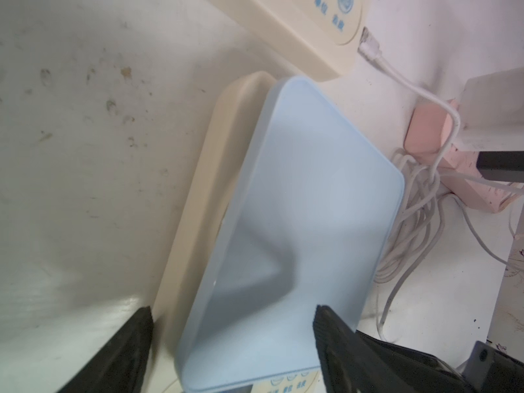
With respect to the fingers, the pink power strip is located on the right.
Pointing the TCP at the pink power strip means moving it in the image up.
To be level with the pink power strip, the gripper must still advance 13.0 centimetres.
